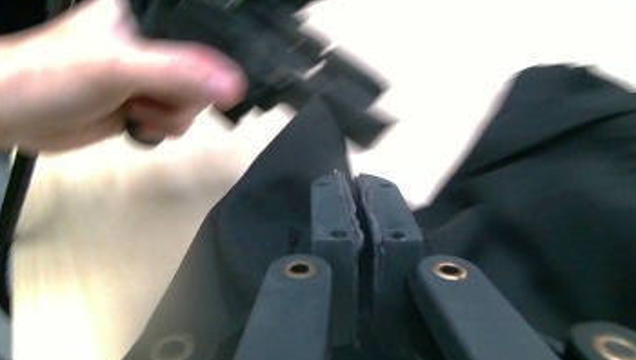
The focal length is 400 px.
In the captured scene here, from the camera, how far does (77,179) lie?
308 mm

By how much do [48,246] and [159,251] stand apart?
81 mm

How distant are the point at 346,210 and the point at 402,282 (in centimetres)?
2.1

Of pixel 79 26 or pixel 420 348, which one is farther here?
pixel 79 26

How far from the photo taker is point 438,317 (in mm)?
64

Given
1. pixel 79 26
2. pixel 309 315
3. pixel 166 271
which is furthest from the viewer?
pixel 166 271

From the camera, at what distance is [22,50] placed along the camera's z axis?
176mm

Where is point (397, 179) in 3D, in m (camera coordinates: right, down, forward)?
(0.055, -0.001, 0.279)

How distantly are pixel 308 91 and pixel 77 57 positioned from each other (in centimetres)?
10.2

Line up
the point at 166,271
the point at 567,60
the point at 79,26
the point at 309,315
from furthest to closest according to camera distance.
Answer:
1. the point at 567,60
2. the point at 166,271
3. the point at 79,26
4. the point at 309,315

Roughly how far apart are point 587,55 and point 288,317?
40.8 centimetres

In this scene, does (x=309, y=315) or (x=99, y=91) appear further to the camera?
(x=99, y=91)

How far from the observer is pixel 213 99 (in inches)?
6.80

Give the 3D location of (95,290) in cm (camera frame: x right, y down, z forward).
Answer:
(-13.7, 6.7, 23.9)

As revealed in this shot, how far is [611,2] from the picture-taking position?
0.418m

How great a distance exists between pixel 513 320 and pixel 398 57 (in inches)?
14.17

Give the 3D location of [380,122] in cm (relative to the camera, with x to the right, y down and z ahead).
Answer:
(3.0, -2.8, 19.3)

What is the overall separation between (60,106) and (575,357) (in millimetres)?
209

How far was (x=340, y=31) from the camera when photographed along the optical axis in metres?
0.432

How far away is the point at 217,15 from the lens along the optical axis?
0.173m

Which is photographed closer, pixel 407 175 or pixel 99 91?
pixel 99 91

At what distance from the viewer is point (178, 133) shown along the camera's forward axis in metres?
0.234

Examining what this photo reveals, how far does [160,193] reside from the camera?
0.951 ft
